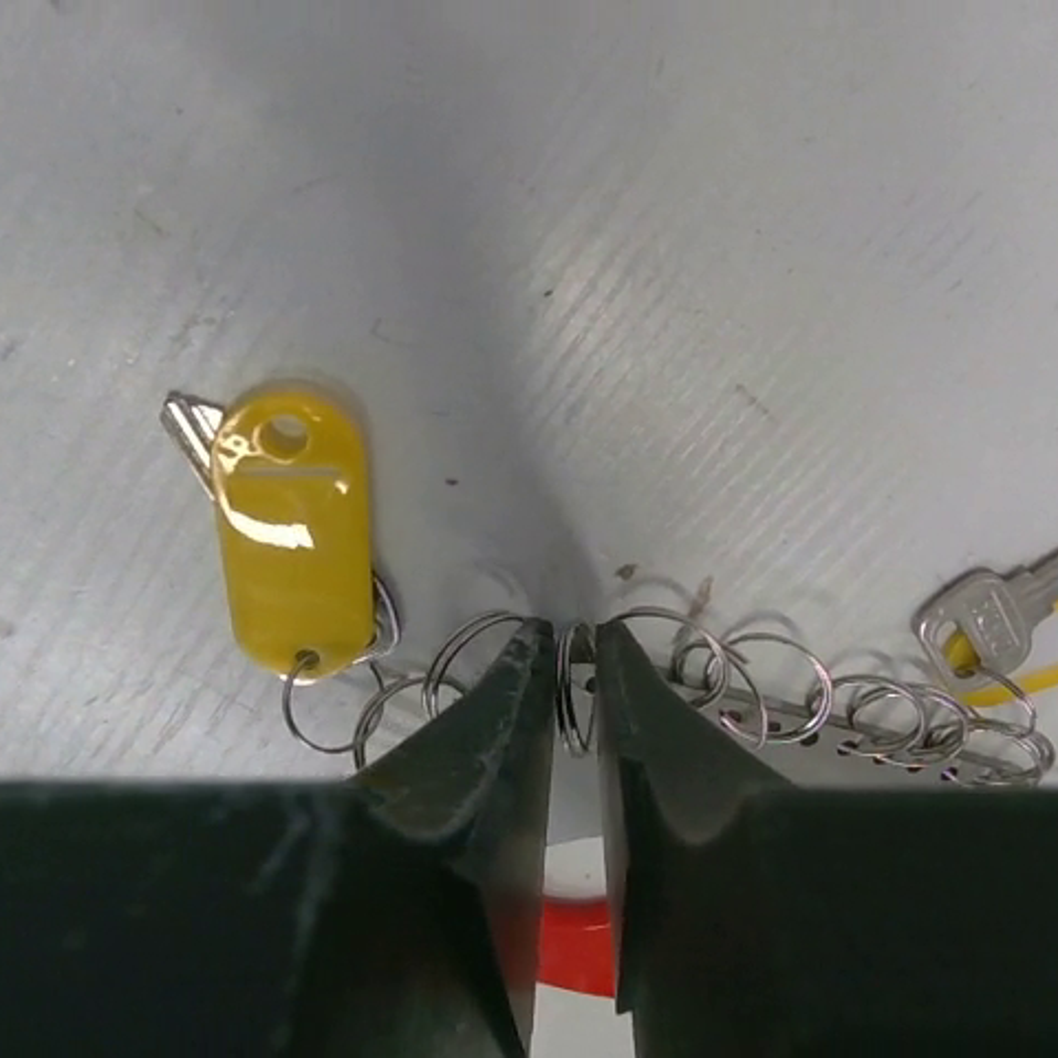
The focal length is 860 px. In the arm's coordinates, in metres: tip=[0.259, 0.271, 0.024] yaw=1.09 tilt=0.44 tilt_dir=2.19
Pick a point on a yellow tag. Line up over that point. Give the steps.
Yellow tag: at (287, 450)
Going straight down, the gripper lands at: (569, 621)
Error right in the image: about -0.043 m
Error up in the image: about 0.039 m
Image right, in the arm's axes = (cos(yaw), sin(yaw)) = (cos(1.09), sin(1.09)) = (0.462, 0.887)
Image up, in the arm's axes = (-sin(yaw), cos(yaw)) = (-0.887, 0.462)
Move = error right * image right + error up * image up = -0.043 * (0.462, 0.887) + 0.039 * (-0.887, 0.462) = (-0.054, -0.020) m
Target = tip + move = (0.259, 0.271) + (-0.054, -0.020) = (0.205, 0.251) m
Length of the move = sqrt((-0.054)^2 + (-0.020)^2) = 0.058 m
Lined up before the move (within 0.02 m)? 0.058 >= 0.02, so no
